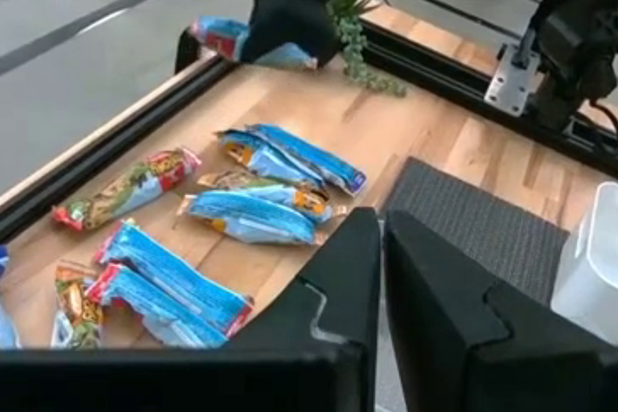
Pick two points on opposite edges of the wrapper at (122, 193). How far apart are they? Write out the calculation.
True size ≈ 12.5 cm
Edge pixels: (67, 224), (194, 154)
Size in the image = √((194 − 67)² + (224 − 154)²) = 145 px
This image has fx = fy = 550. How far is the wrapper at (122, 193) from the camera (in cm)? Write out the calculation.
Depth = focal length × true size ÷ size in the image = 550 × 12.5 ÷ 145 = 47.4 cm
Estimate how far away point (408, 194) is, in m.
0.57
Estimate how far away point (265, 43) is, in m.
0.50
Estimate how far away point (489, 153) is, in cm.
65.3
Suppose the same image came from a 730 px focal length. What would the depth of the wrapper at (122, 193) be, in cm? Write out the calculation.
Depth = focal length × true size ÷ size in the image = 730 × 12.5 ÷ 145 = 62.9 cm
